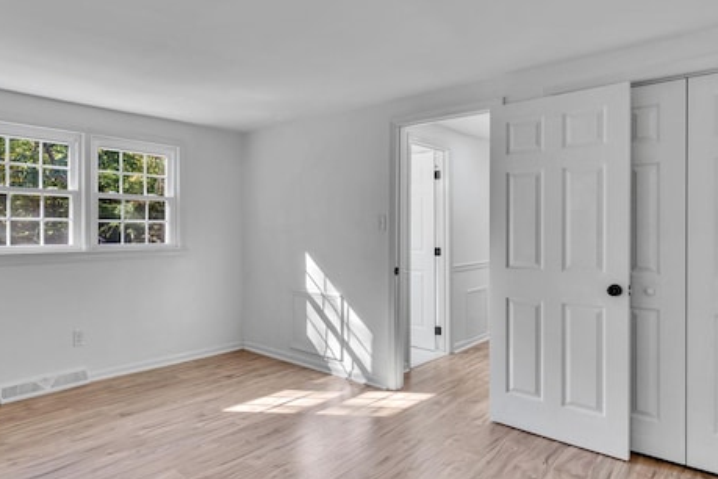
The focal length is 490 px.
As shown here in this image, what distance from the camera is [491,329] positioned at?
3.53m

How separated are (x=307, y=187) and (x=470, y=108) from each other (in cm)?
175

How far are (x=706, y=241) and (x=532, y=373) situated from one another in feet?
4.03

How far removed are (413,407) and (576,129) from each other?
224cm

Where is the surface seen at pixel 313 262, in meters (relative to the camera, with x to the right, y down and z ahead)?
(-0.46, 0.22, 4.73)

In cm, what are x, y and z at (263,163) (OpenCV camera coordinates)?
(-103, -81, 512)

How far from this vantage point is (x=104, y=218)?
418cm

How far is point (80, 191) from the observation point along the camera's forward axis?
156 inches

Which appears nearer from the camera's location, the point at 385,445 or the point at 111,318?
the point at 385,445

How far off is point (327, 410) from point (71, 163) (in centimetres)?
295

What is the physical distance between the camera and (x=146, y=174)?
452 cm

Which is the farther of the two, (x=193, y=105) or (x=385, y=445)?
(x=193, y=105)

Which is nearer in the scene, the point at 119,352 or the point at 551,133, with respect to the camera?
the point at 551,133

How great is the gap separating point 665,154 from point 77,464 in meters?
3.78

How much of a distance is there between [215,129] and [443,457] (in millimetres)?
3778

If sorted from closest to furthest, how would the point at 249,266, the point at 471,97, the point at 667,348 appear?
the point at 667,348
the point at 471,97
the point at 249,266

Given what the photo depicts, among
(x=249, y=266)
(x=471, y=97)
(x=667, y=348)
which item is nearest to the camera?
(x=667, y=348)

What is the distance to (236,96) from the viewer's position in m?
3.84

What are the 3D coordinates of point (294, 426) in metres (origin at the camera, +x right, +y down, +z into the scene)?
(-0.45, 1.27, 3.31)

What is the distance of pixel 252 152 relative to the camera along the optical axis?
5.22 meters

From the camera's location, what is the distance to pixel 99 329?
4.11 metres

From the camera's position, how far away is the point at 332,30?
2.63 m

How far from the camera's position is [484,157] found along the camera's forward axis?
6044 mm
